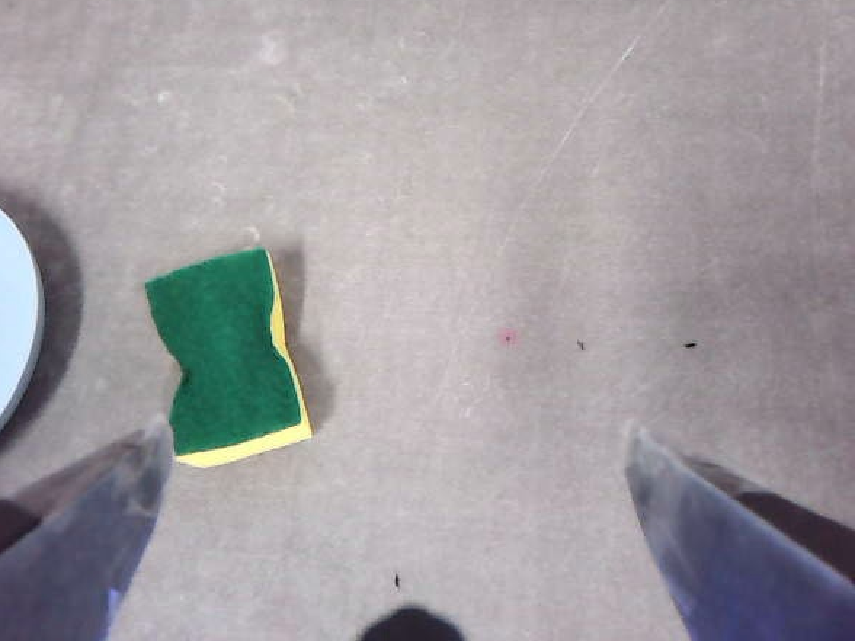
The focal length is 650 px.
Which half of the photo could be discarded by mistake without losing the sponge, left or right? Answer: right
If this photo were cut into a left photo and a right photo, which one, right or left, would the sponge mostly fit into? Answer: left
